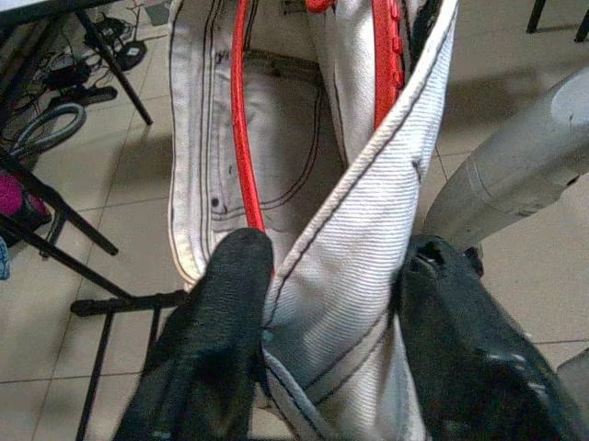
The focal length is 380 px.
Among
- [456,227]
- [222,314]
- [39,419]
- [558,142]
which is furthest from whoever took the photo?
[39,419]

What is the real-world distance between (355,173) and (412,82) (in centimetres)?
2.0

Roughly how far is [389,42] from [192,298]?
72mm

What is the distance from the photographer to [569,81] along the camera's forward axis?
370mm

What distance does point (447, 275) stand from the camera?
72 mm

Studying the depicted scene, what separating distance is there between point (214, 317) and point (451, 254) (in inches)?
1.91

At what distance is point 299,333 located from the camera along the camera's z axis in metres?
0.083

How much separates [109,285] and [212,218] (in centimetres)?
88.6

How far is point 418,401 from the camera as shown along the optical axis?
0.245ft

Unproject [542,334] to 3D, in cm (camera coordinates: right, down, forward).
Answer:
(54.5, 25.7, 84.1)

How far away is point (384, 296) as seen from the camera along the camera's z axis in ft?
0.259

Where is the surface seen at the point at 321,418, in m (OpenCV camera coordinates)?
(0.005, 0.045, 0.085)

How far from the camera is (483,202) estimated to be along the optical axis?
0.476 meters

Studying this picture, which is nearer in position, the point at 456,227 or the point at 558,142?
the point at 558,142

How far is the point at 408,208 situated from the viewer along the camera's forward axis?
3.01 inches

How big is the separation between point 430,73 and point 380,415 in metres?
0.076

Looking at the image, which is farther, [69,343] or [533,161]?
[69,343]

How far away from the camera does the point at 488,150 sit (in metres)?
0.454

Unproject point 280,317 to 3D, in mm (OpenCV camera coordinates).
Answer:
(-4, 21, 82)

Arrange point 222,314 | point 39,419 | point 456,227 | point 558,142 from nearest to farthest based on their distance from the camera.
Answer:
1. point 222,314
2. point 558,142
3. point 456,227
4. point 39,419

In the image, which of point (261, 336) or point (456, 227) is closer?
point (261, 336)

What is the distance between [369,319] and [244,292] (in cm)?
2.8

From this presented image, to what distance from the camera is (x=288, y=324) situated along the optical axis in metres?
0.083
